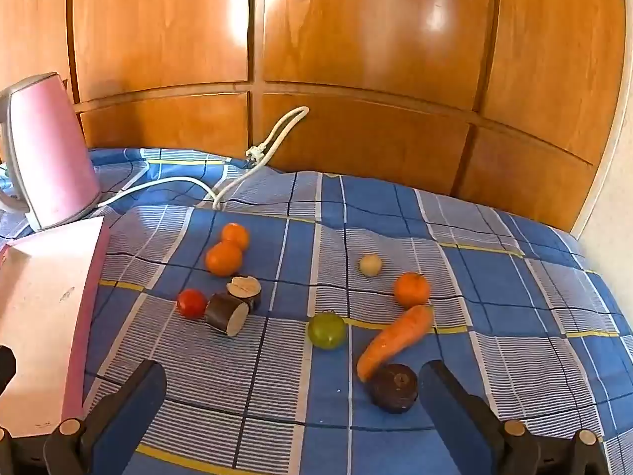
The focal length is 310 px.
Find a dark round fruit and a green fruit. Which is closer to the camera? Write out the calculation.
Dark round fruit: at (393, 383), depth: about 22.0 cm
Green fruit: at (327, 331), depth: about 25.6 cm
Depths: 22.0 < 25.6
Closer to the camera: dark round fruit
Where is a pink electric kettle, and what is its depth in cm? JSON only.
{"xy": [50, 169], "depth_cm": 32.2}
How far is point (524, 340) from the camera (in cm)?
27.2
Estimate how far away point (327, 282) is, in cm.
33.2
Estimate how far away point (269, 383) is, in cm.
23.6
